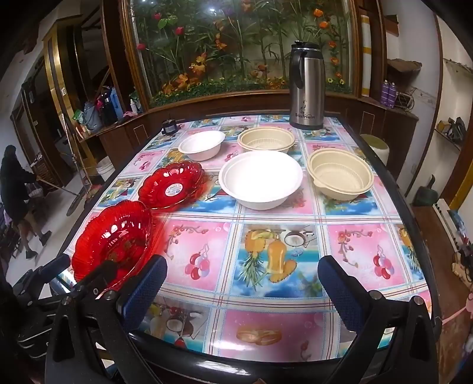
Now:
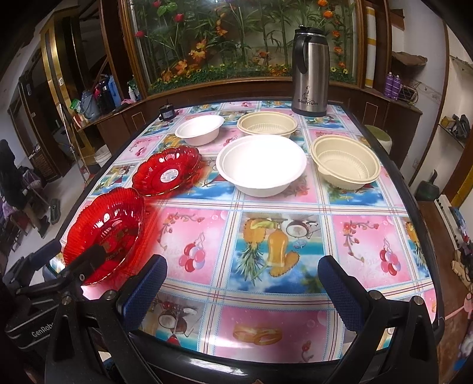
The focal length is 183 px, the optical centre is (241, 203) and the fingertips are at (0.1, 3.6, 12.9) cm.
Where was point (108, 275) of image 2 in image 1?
[117, 283]
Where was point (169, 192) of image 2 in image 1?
[174, 205]
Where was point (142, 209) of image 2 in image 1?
[149, 221]
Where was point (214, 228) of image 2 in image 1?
[217, 239]
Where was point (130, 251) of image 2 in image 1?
[139, 261]
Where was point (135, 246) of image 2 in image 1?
[143, 256]
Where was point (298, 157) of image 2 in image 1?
[294, 172]
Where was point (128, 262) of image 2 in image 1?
[136, 270]
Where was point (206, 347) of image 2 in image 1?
[211, 348]
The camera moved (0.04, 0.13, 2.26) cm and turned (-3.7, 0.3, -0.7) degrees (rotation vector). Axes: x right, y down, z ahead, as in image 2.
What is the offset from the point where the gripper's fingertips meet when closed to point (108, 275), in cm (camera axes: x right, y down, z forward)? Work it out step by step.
In image 1: (117, 283)
Lens distortion: too large to triangulate
Depth by eye ~ 17.9 cm
Right of the camera ~ -17.5 cm
Down from the camera ~ 9.4 cm
From the fingertips = (right, down, depth) - fingertips = (-17.5, 9.4, 17.9) - (0.1, 3.6, 12.9) = (-17.6, 5.8, 5.0) cm
Between the fingers? no
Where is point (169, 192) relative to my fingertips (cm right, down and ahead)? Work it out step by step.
In image 1: (174, 205)
Lens distortion: small
With the camera's turn undone = (174, 205) rotated by (3.7, -0.3, 0.7) degrees = (173, 192)
Disparity in x = 173 - 169 = 4 px, too small to triangulate
Depth by eye ~ 31.4 cm
Right of the camera ~ -13.2 cm
Down from the camera ~ -2.0 cm
From the fingertips = (right, down, depth) - fingertips = (-13.2, -2.0, 31.4) - (0.1, 3.6, 12.9) = (-13.3, -5.6, 18.5) cm
Between the fingers? no
